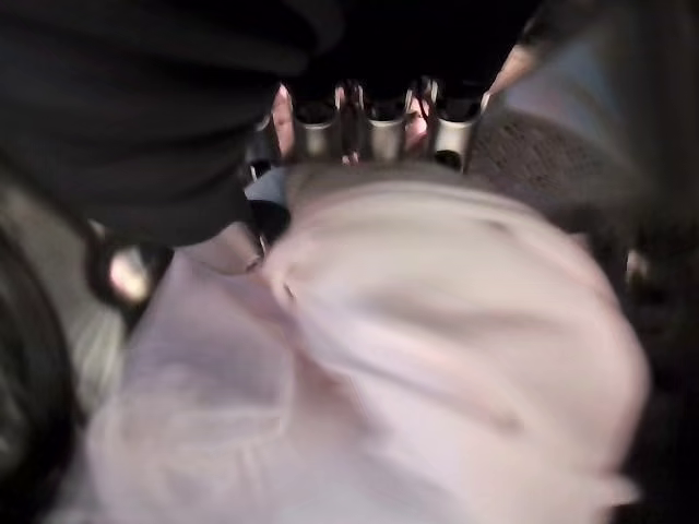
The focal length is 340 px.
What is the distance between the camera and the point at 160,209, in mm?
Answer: 64 mm
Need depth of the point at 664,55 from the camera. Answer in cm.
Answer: 13.8 cm
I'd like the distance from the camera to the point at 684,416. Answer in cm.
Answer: 13.1 cm
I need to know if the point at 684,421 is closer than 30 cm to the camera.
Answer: yes
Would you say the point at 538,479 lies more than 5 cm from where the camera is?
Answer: yes
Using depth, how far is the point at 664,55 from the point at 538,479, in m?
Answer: 0.173 m
